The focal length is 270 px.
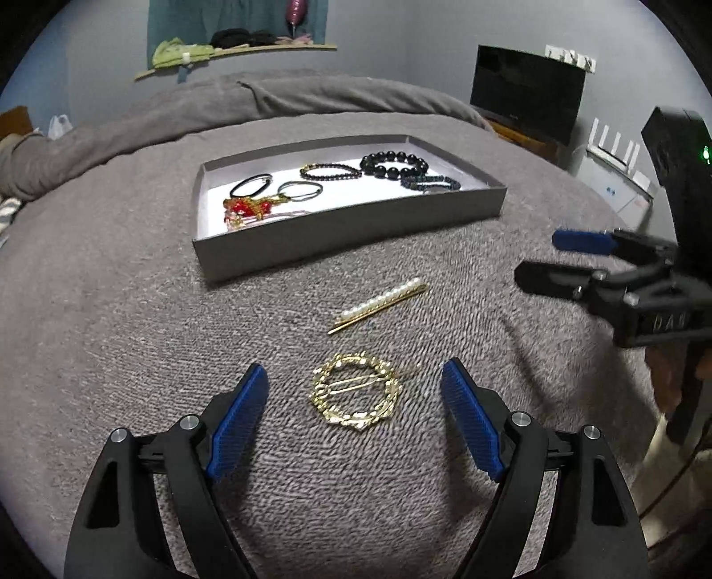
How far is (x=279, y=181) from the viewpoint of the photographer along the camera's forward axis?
0.291 metres

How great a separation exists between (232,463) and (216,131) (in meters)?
0.701

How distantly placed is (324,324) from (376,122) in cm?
59.2

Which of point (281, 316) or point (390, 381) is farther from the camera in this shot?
point (281, 316)

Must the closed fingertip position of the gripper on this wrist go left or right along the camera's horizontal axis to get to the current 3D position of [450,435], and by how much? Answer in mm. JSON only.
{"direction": "right", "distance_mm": 42}

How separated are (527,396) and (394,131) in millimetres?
541

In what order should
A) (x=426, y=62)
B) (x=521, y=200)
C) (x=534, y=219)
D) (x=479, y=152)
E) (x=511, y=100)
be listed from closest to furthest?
(x=534, y=219), (x=521, y=200), (x=479, y=152), (x=511, y=100), (x=426, y=62)

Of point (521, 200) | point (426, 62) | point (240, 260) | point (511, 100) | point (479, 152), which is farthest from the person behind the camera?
point (426, 62)

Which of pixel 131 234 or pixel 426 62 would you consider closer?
pixel 131 234

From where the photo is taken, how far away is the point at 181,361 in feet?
0.411

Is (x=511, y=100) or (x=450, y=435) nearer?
(x=450, y=435)

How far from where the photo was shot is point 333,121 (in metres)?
0.537

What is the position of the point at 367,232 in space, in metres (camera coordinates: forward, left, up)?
(0.199, -0.009, 0.046)

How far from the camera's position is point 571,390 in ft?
0.414

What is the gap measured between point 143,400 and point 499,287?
235 mm

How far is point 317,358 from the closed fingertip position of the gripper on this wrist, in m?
0.020

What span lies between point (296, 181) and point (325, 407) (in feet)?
0.823

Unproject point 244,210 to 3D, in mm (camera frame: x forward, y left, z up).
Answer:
(224, 100, 75)

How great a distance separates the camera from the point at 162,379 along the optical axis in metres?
0.116

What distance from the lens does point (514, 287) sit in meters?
0.178

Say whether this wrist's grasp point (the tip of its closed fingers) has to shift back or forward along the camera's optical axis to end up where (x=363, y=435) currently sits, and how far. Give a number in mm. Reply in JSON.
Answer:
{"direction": "back", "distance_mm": 26}

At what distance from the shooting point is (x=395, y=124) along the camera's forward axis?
0.547 meters

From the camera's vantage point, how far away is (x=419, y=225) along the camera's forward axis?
219mm

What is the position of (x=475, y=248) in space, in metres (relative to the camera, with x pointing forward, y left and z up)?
(0.212, -0.100, 0.038)

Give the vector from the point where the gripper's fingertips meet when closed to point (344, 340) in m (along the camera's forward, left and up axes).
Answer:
(0.013, 0.006, 0.010)

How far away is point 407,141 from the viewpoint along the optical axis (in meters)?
0.358

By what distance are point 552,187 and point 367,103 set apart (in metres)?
0.555
